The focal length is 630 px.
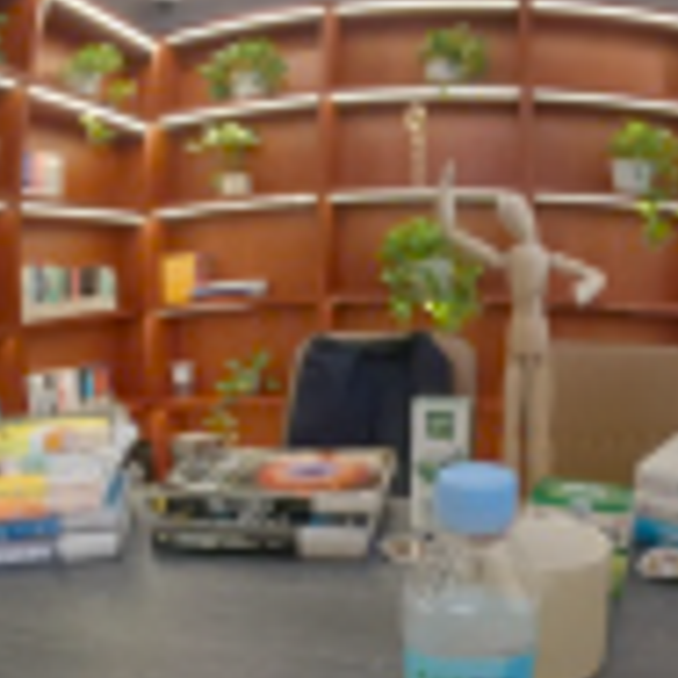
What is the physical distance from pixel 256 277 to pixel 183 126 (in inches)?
32.81

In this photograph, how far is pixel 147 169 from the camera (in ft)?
9.156

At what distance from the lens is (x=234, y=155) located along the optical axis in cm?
279.4

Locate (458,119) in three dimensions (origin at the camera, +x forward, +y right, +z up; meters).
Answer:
(2.511, 0.460, 0.943)

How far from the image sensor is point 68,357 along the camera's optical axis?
264.2cm

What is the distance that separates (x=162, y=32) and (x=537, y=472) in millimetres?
2915

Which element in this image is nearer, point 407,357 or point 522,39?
point 407,357

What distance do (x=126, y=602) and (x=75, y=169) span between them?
2550mm

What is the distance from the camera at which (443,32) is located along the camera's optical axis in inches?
92.50

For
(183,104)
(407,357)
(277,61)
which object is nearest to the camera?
(407,357)

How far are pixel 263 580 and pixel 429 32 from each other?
2574 mm

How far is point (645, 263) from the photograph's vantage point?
2362mm

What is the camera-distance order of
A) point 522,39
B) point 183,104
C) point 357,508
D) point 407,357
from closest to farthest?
point 357,508, point 407,357, point 522,39, point 183,104

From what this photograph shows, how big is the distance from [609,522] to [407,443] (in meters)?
0.758

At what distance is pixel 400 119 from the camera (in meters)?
2.588

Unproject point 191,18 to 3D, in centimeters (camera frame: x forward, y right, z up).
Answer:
(267.7, -74.6, 157.7)

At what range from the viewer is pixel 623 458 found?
108.5cm

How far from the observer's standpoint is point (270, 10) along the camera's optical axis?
2.539m

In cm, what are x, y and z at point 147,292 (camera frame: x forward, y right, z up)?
(287.9, -89.8, 24.9)

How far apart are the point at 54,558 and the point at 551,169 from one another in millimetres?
2383

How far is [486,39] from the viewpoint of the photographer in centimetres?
245.8

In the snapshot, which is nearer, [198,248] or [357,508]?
[357,508]

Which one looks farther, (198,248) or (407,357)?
(198,248)
